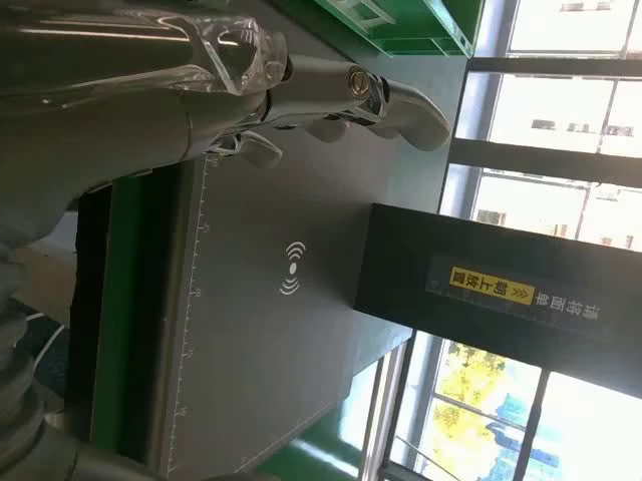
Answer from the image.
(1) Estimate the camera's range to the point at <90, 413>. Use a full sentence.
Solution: In camera coordinates, the point at <90, 413> has a depth of 11.8 inches.
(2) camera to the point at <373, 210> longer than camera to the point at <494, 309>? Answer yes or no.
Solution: Yes
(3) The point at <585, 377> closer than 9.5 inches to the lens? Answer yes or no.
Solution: No
